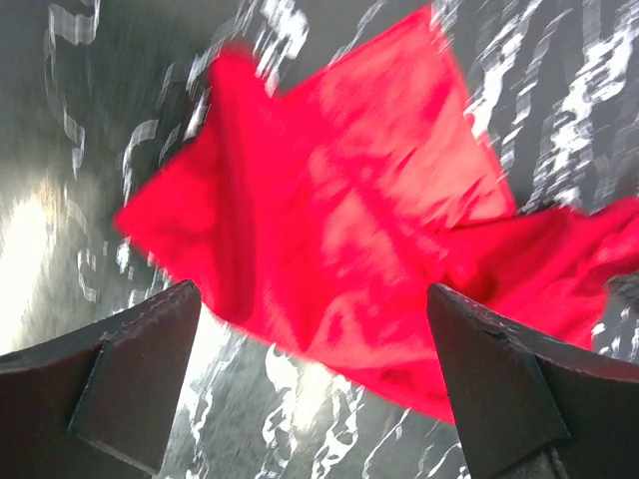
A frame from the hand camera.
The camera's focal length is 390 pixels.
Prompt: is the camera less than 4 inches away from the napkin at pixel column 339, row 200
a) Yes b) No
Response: b) No

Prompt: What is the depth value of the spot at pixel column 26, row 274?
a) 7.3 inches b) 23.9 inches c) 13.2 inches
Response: a) 7.3 inches

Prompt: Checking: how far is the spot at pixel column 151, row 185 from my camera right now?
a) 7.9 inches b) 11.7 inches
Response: a) 7.9 inches

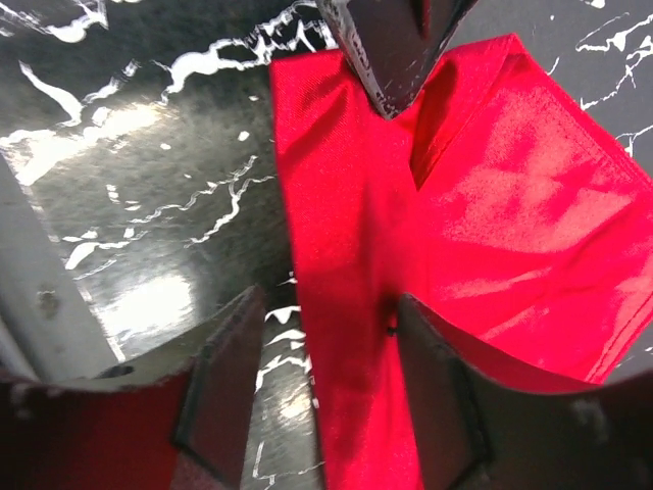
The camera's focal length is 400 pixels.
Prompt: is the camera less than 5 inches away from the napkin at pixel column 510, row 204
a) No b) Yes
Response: a) No

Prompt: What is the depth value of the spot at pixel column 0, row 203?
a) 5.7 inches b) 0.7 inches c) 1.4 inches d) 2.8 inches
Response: a) 5.7 inches

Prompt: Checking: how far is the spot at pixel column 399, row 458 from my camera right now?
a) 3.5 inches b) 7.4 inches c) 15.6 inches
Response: b) 7.4 inches

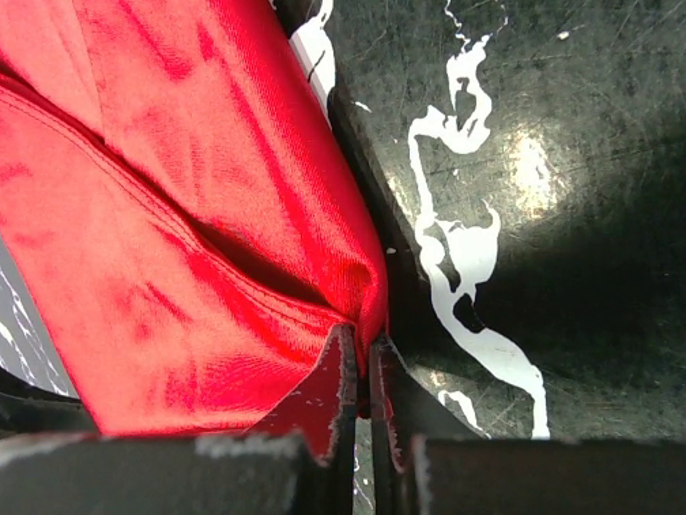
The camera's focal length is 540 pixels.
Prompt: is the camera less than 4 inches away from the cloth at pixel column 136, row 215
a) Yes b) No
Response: b) No

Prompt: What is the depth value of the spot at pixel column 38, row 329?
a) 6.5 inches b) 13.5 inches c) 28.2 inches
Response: b) 13.5 inches

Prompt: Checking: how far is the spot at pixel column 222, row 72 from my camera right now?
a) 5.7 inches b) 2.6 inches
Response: a) 5.7 inches

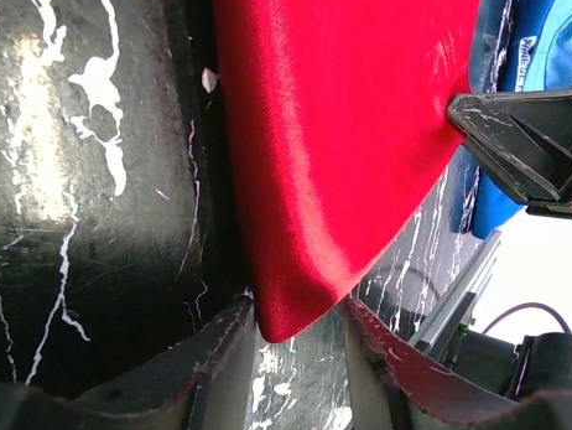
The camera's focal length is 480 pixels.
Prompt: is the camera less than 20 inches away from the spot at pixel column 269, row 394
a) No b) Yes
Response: b) Yes

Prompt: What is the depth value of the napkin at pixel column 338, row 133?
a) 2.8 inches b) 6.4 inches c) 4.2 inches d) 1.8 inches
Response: b) 6.4 inches

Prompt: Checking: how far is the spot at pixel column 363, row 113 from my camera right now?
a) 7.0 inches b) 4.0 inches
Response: a) 7.0 inches

